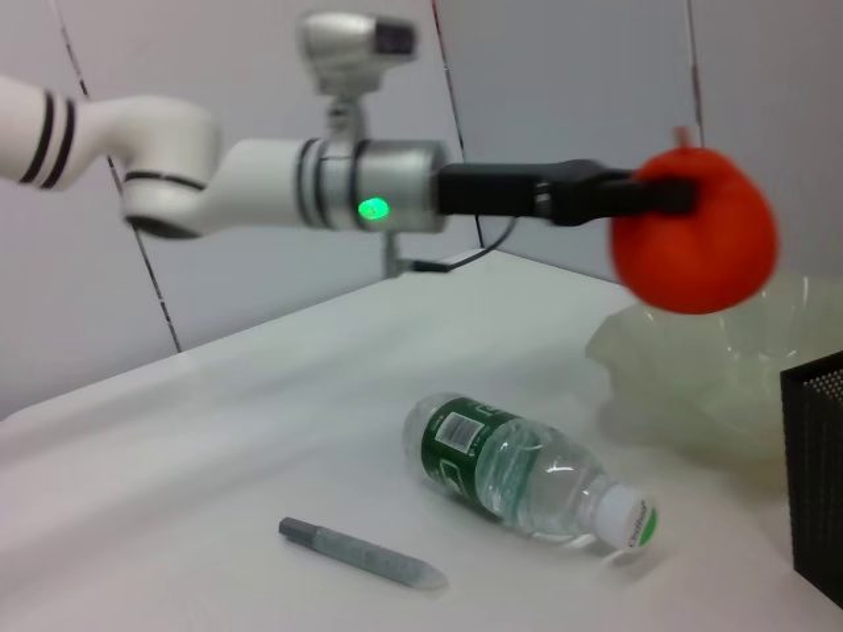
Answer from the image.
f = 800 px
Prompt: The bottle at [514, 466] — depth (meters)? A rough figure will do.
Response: 0.44 meters

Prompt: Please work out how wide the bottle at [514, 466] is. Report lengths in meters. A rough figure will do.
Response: 0.06 meters

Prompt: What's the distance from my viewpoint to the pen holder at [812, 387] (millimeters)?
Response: 364 millimeters

